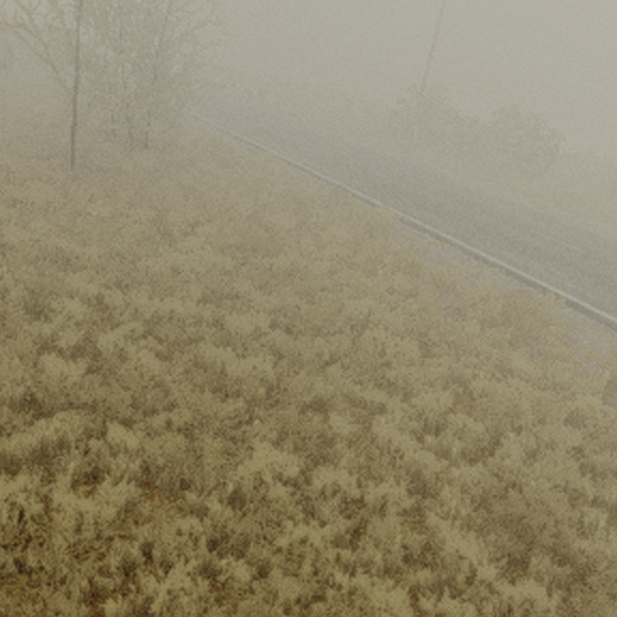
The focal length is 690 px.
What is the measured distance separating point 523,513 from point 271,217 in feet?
34.4

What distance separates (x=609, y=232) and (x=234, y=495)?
826 inches

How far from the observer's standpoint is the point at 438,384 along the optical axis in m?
10.3

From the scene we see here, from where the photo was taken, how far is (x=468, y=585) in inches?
276

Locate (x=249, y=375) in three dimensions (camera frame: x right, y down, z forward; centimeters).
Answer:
(-84, 85, 966)

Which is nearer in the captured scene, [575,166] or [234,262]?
[234,262]

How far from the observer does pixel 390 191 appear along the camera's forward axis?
23.3 metres

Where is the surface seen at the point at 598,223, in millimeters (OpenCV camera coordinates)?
(10607, -3304, 25860)

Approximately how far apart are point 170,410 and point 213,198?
32.4 feet

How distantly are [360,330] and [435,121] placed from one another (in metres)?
28.2

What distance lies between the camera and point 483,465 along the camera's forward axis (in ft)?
28.9

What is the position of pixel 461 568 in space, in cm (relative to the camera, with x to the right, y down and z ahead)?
(138, 232, 696)

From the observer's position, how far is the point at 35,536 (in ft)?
22.0

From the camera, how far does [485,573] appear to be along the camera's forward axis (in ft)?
22.4

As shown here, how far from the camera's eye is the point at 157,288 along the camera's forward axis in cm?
1131

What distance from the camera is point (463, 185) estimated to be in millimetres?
27304

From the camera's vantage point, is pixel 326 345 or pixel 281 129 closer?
pixel 326 345

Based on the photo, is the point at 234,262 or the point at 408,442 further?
the point at 234,262

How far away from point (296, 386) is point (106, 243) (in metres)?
5.61

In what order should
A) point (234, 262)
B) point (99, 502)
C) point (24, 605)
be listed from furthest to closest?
point (234, 262) > point (99, 502) > point (24, 605)

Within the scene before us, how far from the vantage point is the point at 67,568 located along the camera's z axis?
581 centimetres

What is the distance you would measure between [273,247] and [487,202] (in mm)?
12166

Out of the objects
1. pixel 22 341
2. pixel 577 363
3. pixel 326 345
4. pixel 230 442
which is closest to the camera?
pixel 230 442
